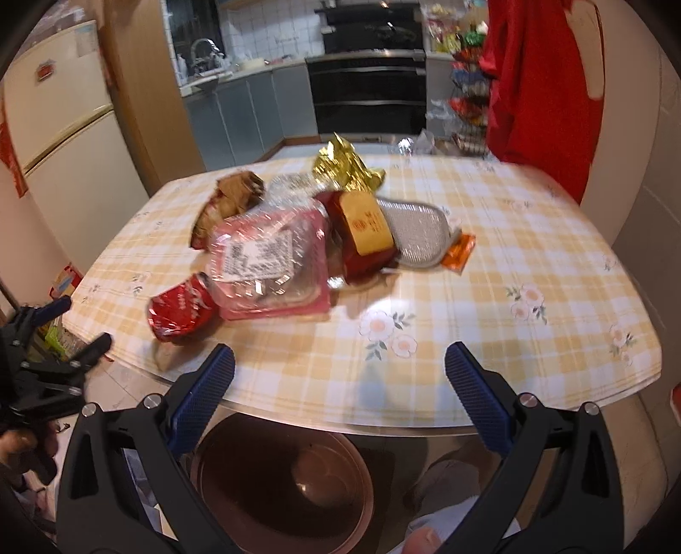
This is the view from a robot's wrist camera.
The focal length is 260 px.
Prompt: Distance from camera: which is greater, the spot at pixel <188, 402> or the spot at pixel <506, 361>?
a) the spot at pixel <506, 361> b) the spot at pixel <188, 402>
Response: a) the spot at pixel <506, 361>

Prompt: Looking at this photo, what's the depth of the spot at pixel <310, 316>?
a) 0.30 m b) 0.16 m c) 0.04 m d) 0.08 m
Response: a) 0.30 m

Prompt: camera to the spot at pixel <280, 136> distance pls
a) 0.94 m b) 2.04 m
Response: b) 2.04 m

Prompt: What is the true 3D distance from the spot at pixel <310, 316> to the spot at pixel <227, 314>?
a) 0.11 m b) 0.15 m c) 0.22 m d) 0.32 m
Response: a) 0.11 m

